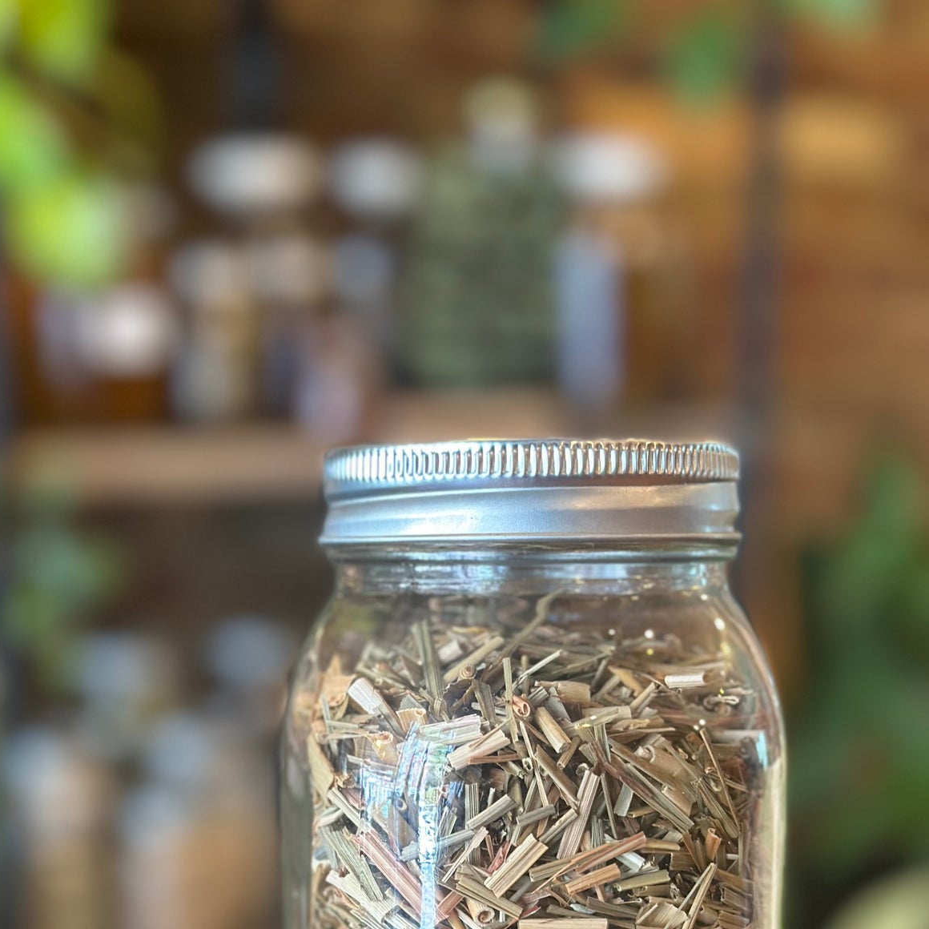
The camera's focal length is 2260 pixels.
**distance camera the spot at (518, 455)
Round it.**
37 cm

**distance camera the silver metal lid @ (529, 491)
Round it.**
37 cm

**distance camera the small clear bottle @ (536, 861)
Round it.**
37 cm

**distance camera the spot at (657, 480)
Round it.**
38 cm

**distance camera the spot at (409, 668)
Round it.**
38 cm

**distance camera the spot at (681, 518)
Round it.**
38 cm

